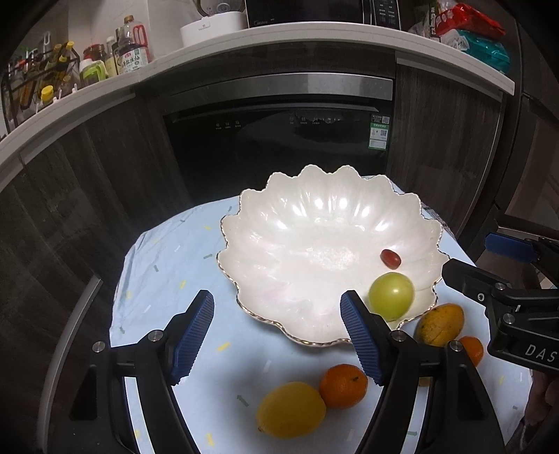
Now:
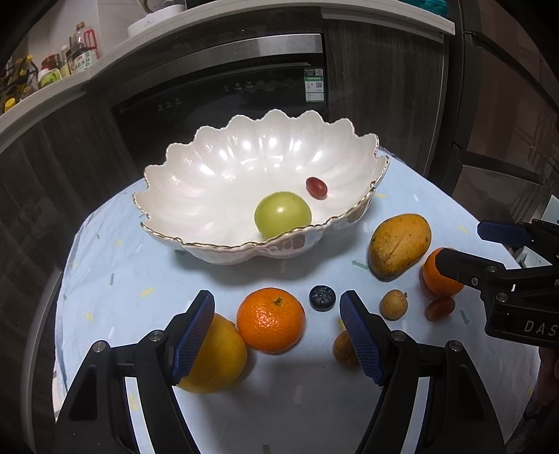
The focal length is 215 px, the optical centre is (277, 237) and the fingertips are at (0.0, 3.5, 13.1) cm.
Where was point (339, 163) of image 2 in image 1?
[403, 238]
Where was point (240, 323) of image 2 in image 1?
[325, 391]
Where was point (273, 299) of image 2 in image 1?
[352, 377]
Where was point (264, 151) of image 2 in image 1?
[334, 211]
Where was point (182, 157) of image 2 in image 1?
[258, 208]
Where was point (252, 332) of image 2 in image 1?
[333, 399]
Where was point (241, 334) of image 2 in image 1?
[323, 399]
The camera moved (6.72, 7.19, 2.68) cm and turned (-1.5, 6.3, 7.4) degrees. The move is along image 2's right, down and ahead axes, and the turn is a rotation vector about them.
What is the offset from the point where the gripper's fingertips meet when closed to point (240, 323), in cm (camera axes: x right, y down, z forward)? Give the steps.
In image 1: (325, 391)
Lens distortion: too large to triangulate
Depth by eye ≈ 13.4 cm
Right of the camera ≈ -2.4 cm
Down from the camera ≈ 5.7 cm
Offset = (right, down, depth) - fingertips = (-2.4, 5.7, 13.4) - (0.0, 3.5, 13.1) = (-2.4, 2.2, 0.3) cm
Would the fingertips close on that exact spot? no
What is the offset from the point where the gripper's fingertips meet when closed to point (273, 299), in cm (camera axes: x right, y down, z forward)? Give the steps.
In image 1: (352, 377)
Lens distortion: too large to triangulate
Depth by eye ≈ 13.8 cm
Right of the camera = (x - centre x) × depth / focal length = (273 - 277) × 13.8 / 215 = -0.3 cm
Down from the camera = (y - centre y) × depth / focal length = (299 - 237) × 13.8 / 215 = 4.0 cm
Offset = (right, down, depth) - fingertips = (-0.3, 4.0, 13.8) - (0.0, 3.5, 13.1) = (-0.3, 0.5, 0.7) cm
Would the fingertips close on that exact spot? maybe
